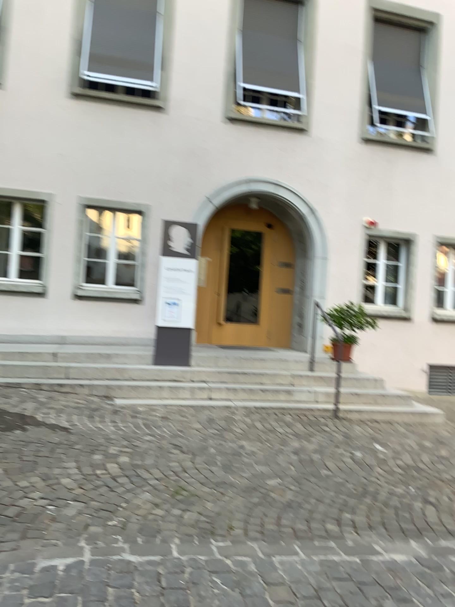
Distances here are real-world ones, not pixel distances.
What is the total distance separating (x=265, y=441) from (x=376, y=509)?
1.49 m

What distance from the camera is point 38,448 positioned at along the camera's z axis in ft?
13.3

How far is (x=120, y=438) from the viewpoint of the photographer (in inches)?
179

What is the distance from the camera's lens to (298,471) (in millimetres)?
4098

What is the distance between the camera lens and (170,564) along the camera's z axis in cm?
255

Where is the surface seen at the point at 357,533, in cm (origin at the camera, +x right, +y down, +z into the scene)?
(81, 146, 311)

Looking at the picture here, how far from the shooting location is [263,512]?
3.31 metres

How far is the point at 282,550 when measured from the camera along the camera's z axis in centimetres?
281

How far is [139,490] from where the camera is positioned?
3.48 meters

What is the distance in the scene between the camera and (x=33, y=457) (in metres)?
3.85

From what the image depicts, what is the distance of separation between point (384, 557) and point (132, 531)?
1.43 m

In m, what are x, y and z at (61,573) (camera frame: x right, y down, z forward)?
(-0.78, 1.31, 2.39)

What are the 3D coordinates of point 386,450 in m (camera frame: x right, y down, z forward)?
(1.52, 1.46, 4.80)

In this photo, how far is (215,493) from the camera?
3.56 metres
